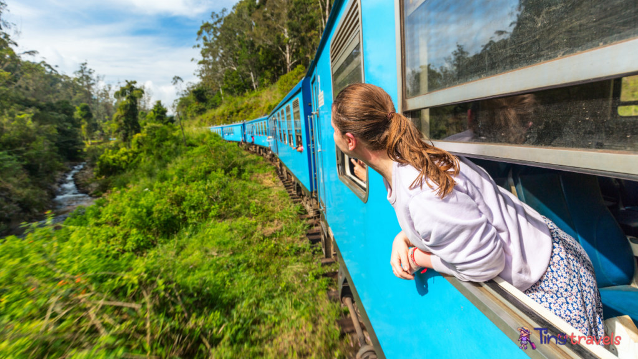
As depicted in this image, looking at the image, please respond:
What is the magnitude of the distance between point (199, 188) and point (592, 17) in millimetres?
9537

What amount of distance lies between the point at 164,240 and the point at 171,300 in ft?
13.4

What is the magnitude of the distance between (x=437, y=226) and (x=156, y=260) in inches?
149

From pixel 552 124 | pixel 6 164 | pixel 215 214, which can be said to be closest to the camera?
pixel 552 124

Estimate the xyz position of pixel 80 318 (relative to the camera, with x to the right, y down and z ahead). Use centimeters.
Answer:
(-203, 118, 236)

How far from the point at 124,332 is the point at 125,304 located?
248mm

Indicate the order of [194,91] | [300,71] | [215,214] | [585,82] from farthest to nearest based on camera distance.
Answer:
[194,91], [300,71], [215,214], [585,82]

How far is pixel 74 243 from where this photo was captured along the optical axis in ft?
10.9

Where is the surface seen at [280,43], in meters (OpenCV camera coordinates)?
(-4.79, -17.03, 34.88)

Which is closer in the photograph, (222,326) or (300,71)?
(222,326)

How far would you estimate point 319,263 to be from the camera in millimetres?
4543

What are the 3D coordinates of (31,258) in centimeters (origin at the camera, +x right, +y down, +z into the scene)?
(-261, 72, 253)

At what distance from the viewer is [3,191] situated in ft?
54.6

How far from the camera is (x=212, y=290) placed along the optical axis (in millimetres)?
3623

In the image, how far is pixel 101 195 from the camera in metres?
21.0

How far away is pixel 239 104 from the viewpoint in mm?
44000

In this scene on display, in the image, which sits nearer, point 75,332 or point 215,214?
point 75,332

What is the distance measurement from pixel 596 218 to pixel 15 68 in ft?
181

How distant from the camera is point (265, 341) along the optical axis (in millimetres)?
3096

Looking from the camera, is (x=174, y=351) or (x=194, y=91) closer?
(x=174, y=351)

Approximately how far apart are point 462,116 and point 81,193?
30342 mm

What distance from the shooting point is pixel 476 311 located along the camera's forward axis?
911 mm

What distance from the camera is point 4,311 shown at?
2.15 meters
